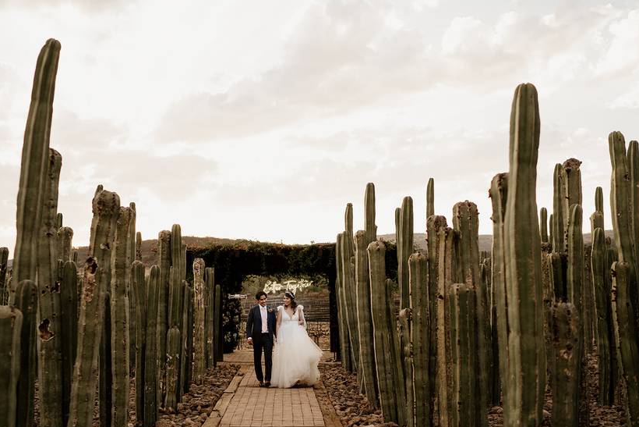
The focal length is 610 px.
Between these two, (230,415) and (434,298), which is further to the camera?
(230,415)

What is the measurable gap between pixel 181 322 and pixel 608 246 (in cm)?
512

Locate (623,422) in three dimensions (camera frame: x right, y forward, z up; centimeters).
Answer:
(288, 594, -198)

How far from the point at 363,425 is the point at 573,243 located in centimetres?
296

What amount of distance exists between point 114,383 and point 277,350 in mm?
4731

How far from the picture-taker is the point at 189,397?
829 centimetres

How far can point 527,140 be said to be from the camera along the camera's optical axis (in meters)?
2.98

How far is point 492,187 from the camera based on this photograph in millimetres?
3542

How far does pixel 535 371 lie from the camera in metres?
2.88

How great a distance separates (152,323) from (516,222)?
14.5 feet

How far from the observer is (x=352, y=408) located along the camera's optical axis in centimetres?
729

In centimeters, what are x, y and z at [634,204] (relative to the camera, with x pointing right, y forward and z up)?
(257, 508, 7)

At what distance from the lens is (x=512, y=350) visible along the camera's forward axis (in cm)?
294

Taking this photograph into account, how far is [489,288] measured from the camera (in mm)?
7468

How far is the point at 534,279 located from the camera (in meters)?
2.93

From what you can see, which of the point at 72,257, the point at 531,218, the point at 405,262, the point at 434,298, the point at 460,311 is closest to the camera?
the point at 531,218

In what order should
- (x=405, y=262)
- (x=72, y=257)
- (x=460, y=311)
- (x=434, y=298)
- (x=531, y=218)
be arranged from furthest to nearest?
(x=72, y=257)
(x=405, y=262)
(x=434, y=298)
(x=460, y=311)
(x=531, y=218)

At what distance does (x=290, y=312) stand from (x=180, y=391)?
260cm

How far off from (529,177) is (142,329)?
14.9ft

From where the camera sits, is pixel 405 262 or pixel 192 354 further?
pixel 192 354

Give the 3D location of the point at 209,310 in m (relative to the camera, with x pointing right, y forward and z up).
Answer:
(-2.07, 11.45, -1.81)

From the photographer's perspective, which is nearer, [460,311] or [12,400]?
[12,400]

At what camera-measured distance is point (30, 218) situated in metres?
3.40
